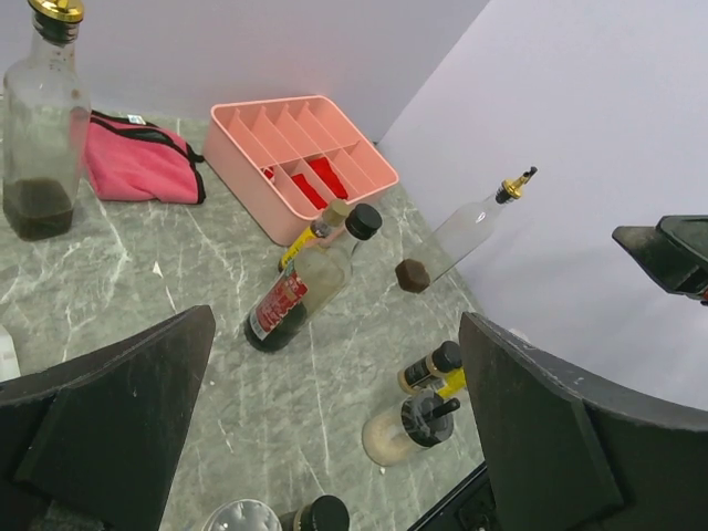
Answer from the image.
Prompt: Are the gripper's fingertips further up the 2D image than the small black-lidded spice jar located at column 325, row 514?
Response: yes

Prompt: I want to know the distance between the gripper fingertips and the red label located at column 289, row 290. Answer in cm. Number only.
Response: 32.9

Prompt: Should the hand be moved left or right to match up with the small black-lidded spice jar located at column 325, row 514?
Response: left

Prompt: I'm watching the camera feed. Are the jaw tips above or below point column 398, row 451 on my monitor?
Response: above

